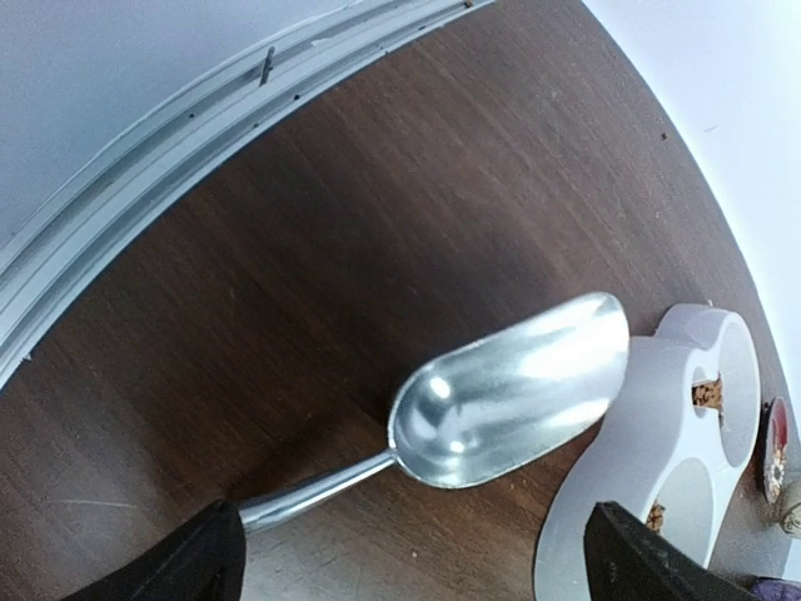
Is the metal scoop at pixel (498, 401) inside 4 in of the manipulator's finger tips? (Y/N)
Y
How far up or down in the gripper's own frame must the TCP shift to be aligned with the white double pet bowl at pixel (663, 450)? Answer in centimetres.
down 7.1 cm
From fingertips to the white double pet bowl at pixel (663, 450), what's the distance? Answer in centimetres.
approx. 18.6 cm
